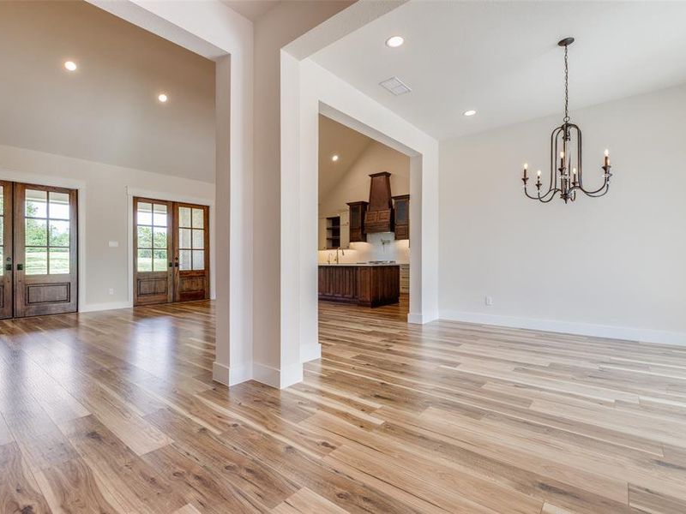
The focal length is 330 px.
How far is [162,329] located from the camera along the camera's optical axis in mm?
4625

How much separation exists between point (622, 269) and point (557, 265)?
666mm

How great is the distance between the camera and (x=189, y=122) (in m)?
6.19

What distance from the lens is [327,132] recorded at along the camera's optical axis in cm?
800

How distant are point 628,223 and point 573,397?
285cm

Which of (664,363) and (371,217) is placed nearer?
(664,363)

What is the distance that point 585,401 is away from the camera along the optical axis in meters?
2.29

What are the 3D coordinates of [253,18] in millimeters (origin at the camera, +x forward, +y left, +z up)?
(2644, 723, 1918)

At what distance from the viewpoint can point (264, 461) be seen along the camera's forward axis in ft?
5.17

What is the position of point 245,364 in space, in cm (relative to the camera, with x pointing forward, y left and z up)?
(262, 78, -85)

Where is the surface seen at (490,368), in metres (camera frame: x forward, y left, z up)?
(2.94, -1.29, -0.99)

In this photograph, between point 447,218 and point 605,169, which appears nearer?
point 605,169

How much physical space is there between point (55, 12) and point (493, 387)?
608 cm

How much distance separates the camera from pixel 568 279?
174 inches

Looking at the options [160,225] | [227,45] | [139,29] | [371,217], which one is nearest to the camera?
[227,45]

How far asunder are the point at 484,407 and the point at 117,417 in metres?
2.32

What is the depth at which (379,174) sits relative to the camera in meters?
9.04

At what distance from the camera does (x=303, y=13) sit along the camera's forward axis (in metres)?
2.32

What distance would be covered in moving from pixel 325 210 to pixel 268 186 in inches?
318

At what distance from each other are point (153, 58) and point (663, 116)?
653 cm

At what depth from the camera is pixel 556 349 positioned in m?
3.57

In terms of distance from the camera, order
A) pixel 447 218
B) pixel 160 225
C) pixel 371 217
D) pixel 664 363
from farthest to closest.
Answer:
pixel 371 217, pixel 160 225, pixel 447 218, pixel 664 363

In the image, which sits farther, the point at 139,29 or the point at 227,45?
the point at 139,29
